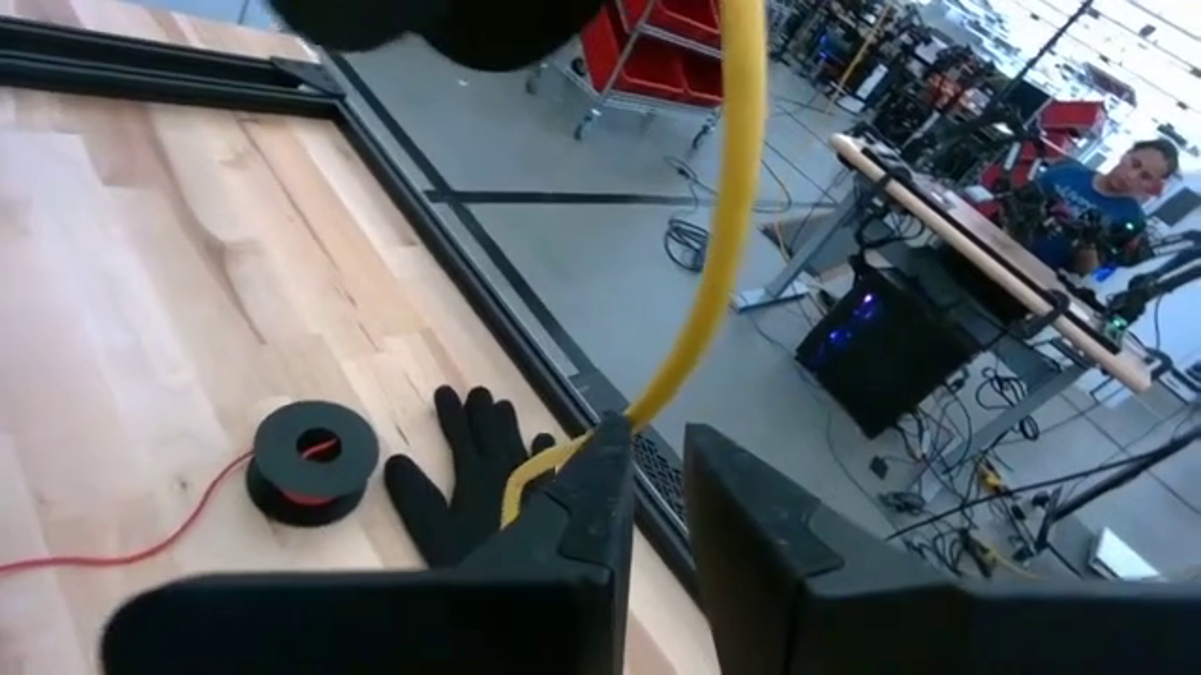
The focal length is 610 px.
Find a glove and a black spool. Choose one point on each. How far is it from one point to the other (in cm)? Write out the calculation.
Glove: pixel (453, 525), depth ≈ 37.8 cm
Black spool: pixel (306, 490), depth ≈ 32.9 cm
Gap in the image plane ≈ 7.6 cm
Depth gap = 37.8 − 32.9 = 4.9 cm
Total distance = √(gap in the image plane² + depth gap²) = √(7.6² + 4.9²) = 9.0 cm
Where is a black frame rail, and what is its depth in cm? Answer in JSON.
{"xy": [60, 59], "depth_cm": 49.4}
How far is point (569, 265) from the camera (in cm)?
217.4
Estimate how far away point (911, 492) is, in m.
2.174
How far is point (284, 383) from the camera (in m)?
0.405
